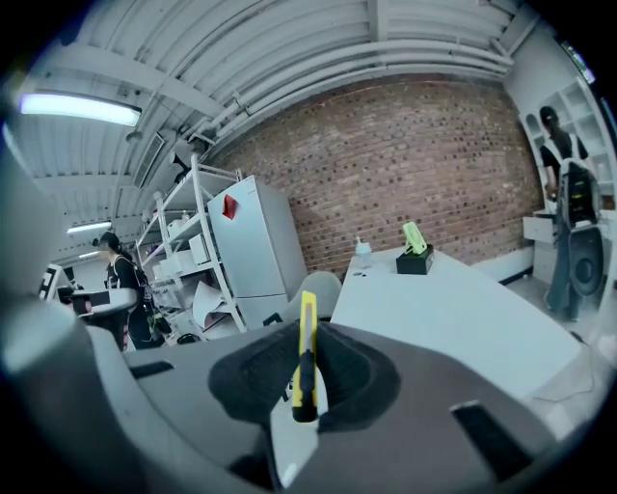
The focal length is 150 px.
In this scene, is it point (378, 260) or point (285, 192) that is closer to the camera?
point (378, 260)

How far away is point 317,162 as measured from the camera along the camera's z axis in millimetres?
1322

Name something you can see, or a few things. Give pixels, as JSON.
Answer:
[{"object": "utility knife", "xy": [305, 355]}]

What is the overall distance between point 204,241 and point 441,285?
1.64 meters

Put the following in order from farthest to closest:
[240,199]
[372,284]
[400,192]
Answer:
[400,192], [240,199], [372,284]

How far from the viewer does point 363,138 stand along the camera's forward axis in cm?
114.5

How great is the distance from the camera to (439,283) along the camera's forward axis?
455mm

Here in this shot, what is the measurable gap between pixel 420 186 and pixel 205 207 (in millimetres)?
2661

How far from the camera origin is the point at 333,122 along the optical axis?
3.894 feet

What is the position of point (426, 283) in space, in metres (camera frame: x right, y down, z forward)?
(0.467, 0.133, 0.487)

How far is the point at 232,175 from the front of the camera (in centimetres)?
143.6

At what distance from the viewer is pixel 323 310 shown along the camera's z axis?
852 mm

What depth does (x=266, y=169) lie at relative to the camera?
4.898ft

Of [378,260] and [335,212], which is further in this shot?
[335,212]

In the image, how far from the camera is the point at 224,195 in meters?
0.98

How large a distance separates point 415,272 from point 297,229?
1164 mm

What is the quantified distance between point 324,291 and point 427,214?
1180 millimetres

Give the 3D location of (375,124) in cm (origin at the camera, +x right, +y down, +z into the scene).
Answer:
(63.0, -120.3, 108.1)
